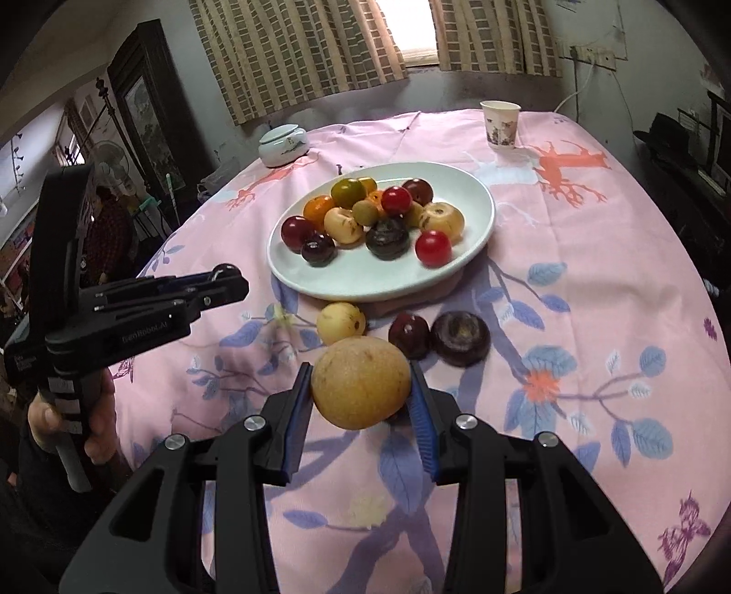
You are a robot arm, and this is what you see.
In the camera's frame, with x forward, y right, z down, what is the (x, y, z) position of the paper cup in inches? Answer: (13.9, 9.2, -12.1)
